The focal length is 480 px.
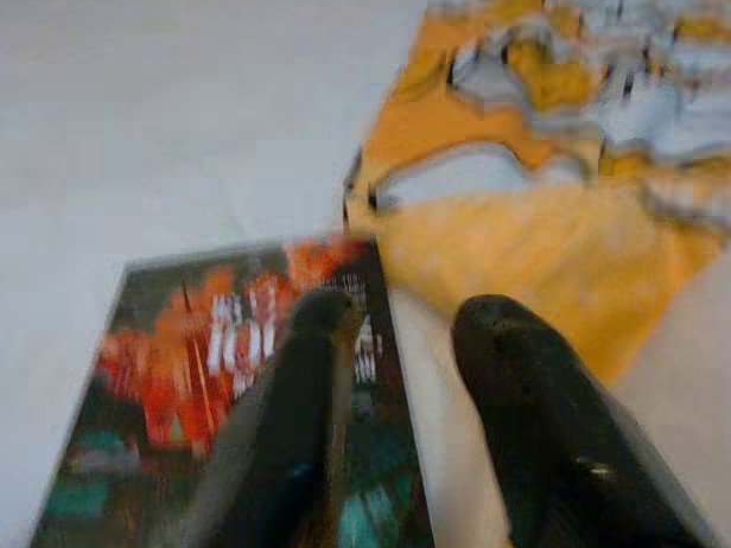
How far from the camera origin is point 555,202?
226 millimetres

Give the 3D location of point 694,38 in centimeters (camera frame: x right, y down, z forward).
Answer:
(32.5, -23.3, 47.0)

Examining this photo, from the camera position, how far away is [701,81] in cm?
39.6

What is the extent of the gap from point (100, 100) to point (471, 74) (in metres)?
0.348

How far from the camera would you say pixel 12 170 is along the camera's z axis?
37.2 cm

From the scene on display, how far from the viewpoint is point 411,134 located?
0.354 m

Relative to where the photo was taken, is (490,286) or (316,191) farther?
(316,191)

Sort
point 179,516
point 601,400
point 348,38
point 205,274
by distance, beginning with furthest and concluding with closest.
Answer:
1. point 348,38
2. point 205,274
3. point 179,516
4. point 601,400

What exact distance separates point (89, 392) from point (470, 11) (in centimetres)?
56.5

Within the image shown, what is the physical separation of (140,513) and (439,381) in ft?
0.408

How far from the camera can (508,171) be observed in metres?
0.303

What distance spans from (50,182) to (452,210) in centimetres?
30.0

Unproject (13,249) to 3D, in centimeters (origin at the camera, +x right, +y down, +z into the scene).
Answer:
(-21.9, -1.5, 30.1)

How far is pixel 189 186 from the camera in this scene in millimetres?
341

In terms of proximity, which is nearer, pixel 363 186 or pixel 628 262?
pixel 628 262

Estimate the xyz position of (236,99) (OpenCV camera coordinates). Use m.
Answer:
(-0.120, -0.162, 0.446)

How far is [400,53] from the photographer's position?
0.498 metres

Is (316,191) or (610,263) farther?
(316,191)

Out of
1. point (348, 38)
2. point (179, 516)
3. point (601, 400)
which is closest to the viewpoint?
point (601, 400)

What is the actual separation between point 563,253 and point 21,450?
0.240 metres

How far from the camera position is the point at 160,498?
180 mm

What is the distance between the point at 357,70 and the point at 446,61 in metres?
0.091

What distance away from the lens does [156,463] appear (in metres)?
0.190
